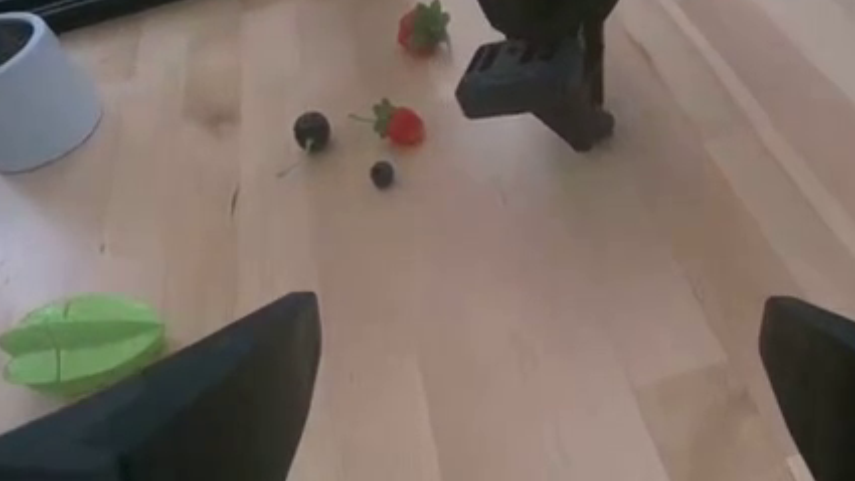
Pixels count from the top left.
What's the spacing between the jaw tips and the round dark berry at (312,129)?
~35.3 centimetres.
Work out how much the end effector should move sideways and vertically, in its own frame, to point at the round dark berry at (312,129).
Left by 12.1 centimetres, down by 3.1 centimetres.
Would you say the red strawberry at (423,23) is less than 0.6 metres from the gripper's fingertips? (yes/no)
Yes.
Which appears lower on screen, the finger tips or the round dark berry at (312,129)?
The finger tips.
